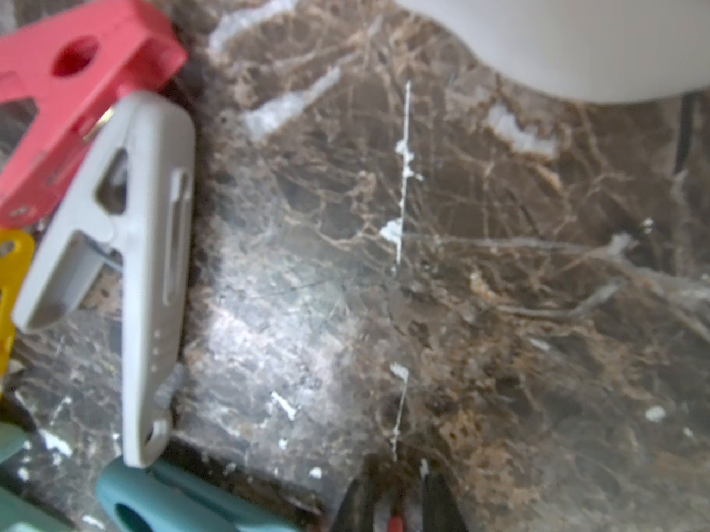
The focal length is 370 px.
**Question:** To protect a centred gripper from the red peg located at 44,94, on which side should a bumper pad go, right or left?
**Answer:** left

**Question:** If a wipe transition reveals the image starting from the right edge, is the gripper revealed after or before the red peg located at 44,94?
**Answer:** before

**Question:** Which of the red peg located at 44,94 or the grey peg located at 141,259 leaves more empty space between itself and the bottom of the image?
**Answer:** the red peg

